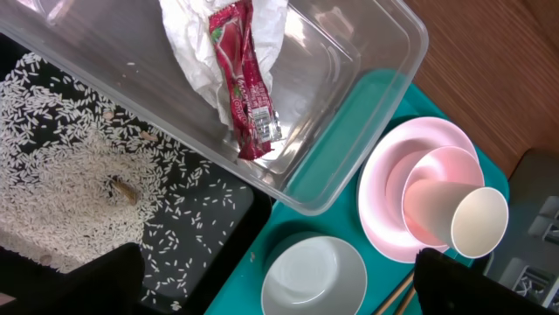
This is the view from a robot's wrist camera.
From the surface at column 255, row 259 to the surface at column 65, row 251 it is 18.8 cm.
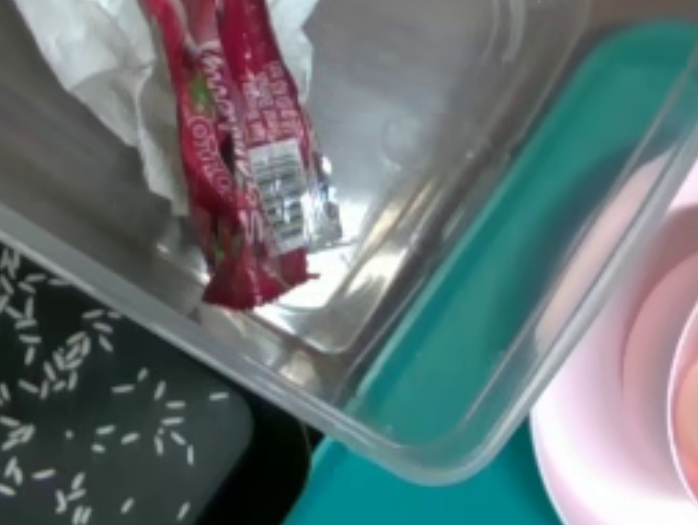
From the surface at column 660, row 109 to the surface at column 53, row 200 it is 18.3 cm.
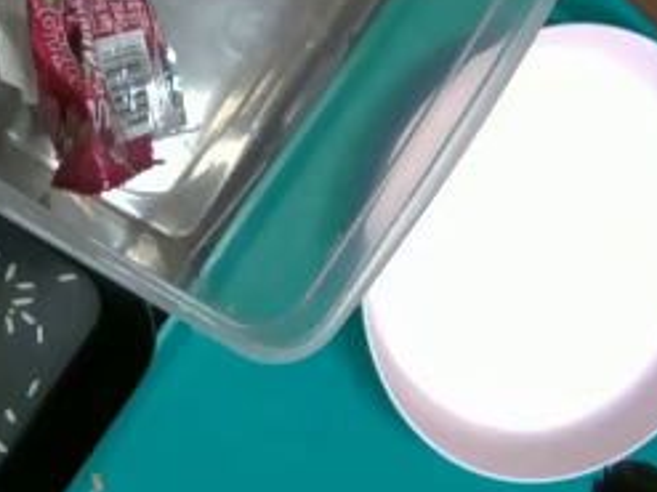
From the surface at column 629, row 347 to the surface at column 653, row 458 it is 6.2 cm.
